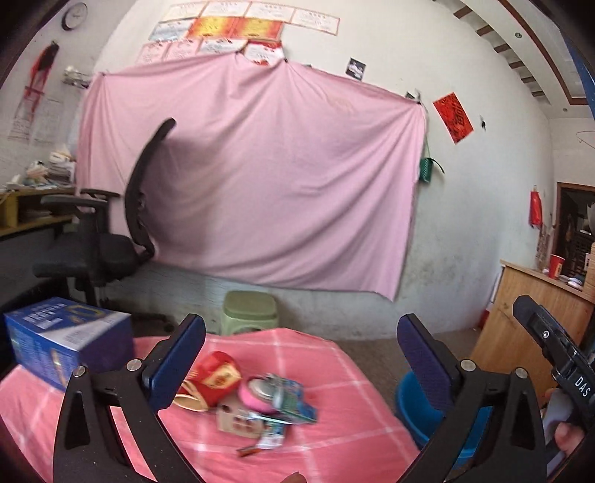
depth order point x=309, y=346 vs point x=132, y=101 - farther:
Point x=132, y=101
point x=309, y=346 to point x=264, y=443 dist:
21.8 centimeters
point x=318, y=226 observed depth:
105.0 centimeters
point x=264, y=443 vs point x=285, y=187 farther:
Point x=285, y=187
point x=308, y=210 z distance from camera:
104.0 centimeters
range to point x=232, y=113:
88.6 centimeters
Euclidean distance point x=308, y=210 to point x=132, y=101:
111.2 centimeters
